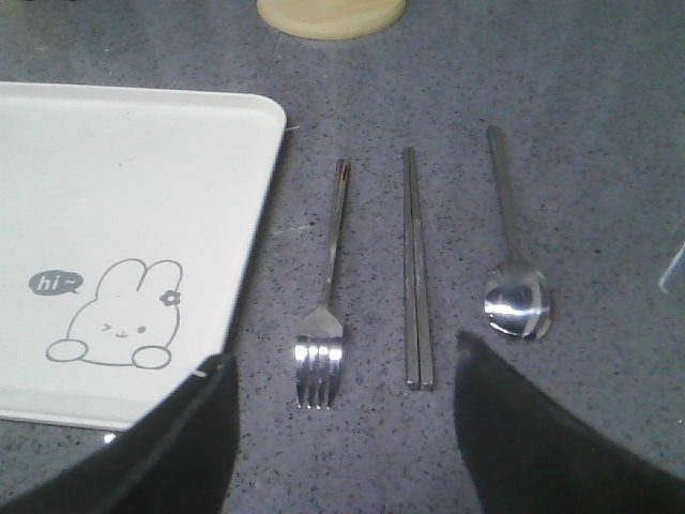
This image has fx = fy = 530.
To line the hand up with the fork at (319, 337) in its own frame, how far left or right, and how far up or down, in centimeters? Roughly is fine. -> 1 cm to the left, then 8 cm down
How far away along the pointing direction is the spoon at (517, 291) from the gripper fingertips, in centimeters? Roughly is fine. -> 18 cm
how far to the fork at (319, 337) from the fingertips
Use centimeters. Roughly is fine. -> 17 cm
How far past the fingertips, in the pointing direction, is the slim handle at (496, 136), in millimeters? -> 299 mm
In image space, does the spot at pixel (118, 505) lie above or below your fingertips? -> Below
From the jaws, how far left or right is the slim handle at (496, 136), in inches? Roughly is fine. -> 4 in to the right
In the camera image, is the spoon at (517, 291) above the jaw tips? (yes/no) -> Yes
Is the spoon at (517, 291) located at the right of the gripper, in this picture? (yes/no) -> Yes
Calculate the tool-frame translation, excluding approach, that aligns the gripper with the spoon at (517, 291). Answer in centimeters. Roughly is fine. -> 10 cm to the right, then 6 cm down
